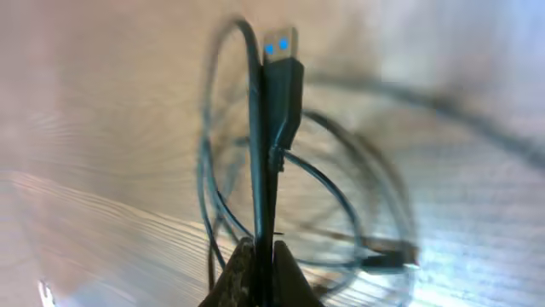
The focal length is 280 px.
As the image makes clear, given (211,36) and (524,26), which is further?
(211,36)

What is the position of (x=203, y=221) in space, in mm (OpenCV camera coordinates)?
(-65, 68, 273)

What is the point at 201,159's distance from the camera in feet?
0.835

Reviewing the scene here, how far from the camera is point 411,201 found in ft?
0.533

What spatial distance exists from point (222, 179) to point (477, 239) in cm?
18.4

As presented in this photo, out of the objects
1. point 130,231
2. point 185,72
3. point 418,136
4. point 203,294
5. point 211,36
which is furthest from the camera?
point 130,231

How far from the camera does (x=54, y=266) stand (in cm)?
59.1

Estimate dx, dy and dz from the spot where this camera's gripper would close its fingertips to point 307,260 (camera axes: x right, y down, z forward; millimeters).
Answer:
(30, 49, 120)

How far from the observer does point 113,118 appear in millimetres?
321

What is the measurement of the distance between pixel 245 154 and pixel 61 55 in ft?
1.011

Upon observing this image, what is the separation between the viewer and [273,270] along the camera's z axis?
0.071m

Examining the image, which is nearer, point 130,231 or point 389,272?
point 389,272

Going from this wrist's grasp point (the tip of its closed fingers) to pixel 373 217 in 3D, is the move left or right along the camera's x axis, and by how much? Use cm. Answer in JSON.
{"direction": "right", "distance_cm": 6.7}

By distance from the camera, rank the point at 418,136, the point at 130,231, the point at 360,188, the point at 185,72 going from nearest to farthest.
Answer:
the point at 418,136, the point at 360,188, the point at 185,72, the point at 130,231

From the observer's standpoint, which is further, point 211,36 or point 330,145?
point 211,36

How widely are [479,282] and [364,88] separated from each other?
0.416 feet

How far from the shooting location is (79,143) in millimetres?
386

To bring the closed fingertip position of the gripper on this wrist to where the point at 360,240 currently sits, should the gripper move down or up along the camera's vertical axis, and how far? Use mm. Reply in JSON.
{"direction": "down", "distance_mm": 25}

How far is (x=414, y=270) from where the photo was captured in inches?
6.74

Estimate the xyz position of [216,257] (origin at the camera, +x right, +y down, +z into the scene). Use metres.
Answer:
(-0.054, 0.105, 0.277)

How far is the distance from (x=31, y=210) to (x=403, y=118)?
0.741m

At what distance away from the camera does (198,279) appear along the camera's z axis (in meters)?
0.303

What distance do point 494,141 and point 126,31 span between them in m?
0.308

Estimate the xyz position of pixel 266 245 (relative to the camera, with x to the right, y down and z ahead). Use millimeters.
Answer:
(-1, 27, 82)

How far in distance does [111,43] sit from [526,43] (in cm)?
33.4

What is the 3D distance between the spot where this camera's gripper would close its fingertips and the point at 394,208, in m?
0.107

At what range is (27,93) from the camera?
0.445 m
